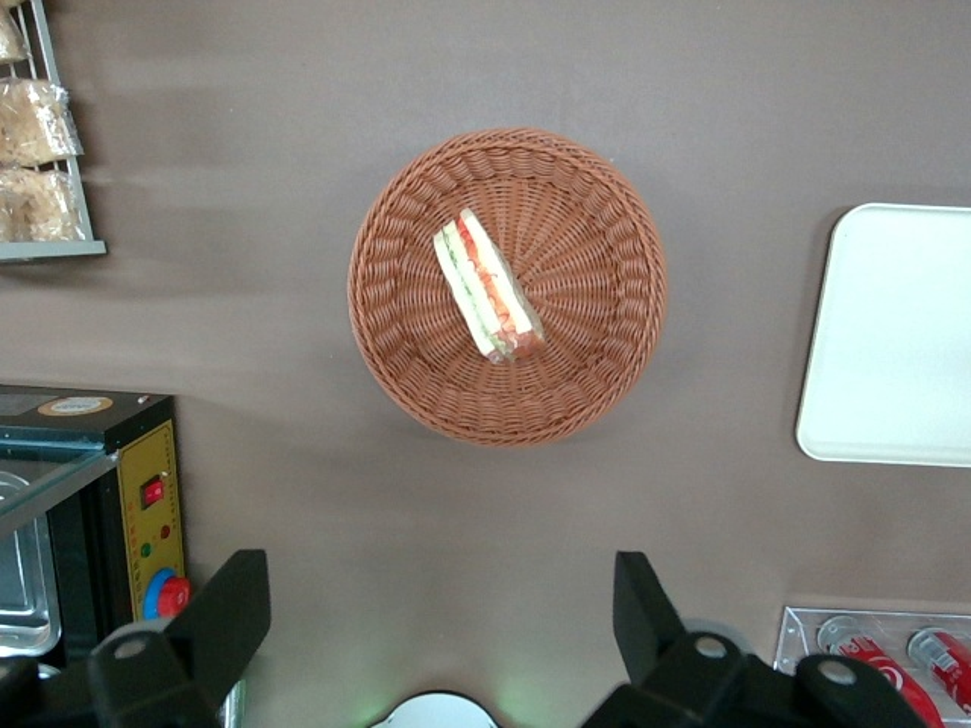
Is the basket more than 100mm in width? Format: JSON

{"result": true}

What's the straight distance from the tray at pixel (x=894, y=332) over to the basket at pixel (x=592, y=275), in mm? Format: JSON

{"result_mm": 318}

